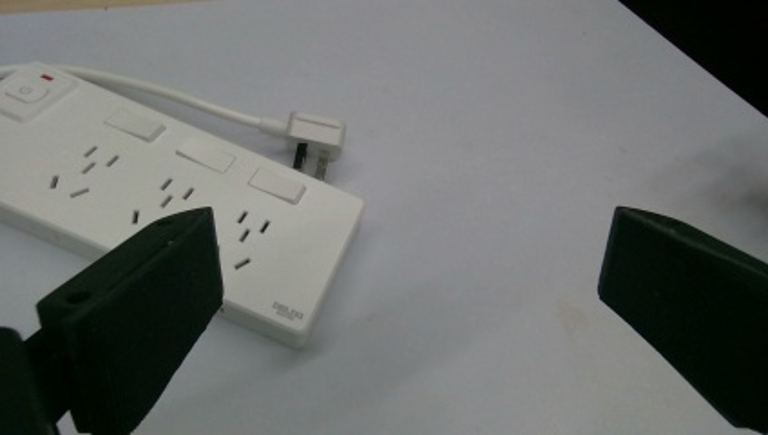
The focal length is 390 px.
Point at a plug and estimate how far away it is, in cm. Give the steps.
Location: (316, 131)
Endpoints: (288, 140), (339, 151)
Apparent span = sqrt((339 - 288)^2 + (151 - 140)^2) = 52 px
True span ≈ 3.2 cm
Distance from the camera = focal length * true span / apparent span = 390 * 3.2 / 52 = 24.0 cm
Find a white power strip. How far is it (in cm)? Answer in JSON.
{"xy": [107, 167], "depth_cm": 20.2}
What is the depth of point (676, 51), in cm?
49.0
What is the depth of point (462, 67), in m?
0.361
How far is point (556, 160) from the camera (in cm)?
32.0
